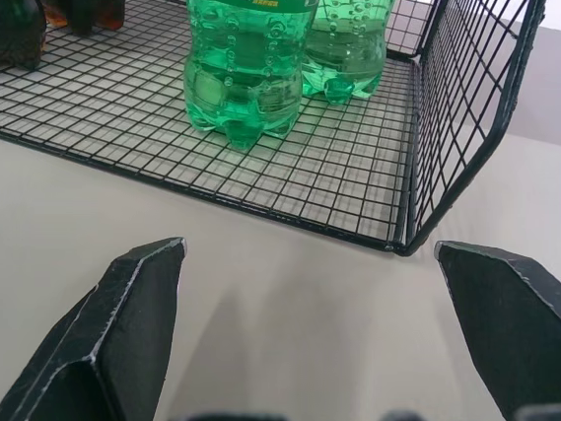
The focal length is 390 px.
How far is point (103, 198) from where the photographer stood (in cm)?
15.9

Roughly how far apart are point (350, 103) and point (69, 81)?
177 mm

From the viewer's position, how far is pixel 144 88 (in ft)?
0.770

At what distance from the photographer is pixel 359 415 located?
0.364 ft

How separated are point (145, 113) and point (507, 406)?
0.669 ft

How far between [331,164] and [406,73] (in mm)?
170

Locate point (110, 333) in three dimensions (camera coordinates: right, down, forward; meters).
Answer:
(-0.026, 0.019, 0.061)

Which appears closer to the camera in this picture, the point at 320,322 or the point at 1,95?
the point at 320,322

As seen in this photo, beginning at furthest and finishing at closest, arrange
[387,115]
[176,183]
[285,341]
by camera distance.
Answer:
[387,115], [176,183], [285,341]

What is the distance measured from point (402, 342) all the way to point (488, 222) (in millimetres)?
85

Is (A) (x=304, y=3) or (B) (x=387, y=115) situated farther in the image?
(B) (x=387, y=115)

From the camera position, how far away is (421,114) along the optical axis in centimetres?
26.1

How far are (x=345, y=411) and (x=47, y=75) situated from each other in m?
0.237

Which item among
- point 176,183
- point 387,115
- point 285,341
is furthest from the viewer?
point 387,115

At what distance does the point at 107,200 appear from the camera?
0.159 meters

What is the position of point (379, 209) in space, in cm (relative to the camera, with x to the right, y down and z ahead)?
(4.7, -0.1, 18.4)

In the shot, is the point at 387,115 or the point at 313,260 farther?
the point at 387,115

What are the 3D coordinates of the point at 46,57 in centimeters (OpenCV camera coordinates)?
(-14.7, -9.6, 24.3)

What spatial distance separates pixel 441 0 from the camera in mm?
312

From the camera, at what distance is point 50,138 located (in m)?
0.178

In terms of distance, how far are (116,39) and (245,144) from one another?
16.1 centimetres

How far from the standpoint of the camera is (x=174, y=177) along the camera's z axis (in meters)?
0.176

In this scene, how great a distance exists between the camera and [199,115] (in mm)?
193
